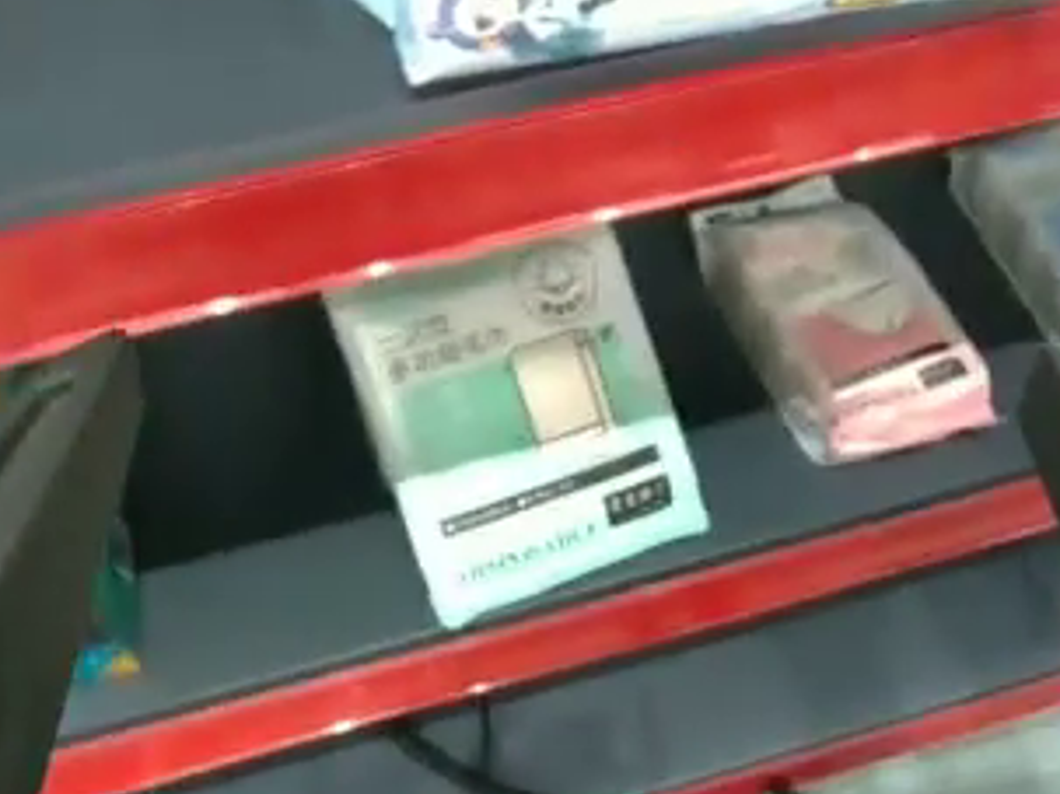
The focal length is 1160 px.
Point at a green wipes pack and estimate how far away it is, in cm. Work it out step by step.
Position in the image: (491, 344)
Endpoints: (381, 464), (656, 369)
Apparent span = sqrt((656 - 381)**2 + (464 - 369)**2) = 291 px
Physical span ~ 17.7 cm
Distance from the camera = focal length * physical span / apparent span = 1160 * 17.7 / 291 = 70.6 cm
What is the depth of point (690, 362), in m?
0.81
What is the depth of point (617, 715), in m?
1.10
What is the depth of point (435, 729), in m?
1.09
